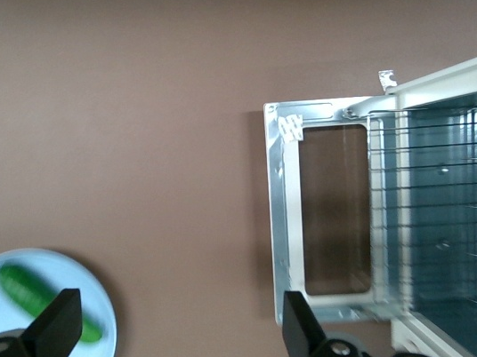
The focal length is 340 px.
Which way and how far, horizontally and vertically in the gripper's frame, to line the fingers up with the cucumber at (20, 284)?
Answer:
In gripper coordinates, pointing the fingers straight at the cucumber at (20, 284) calls for a shift of 241 millimeters left and 128 millimeters down.
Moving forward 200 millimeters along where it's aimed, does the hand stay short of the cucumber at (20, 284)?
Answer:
yes
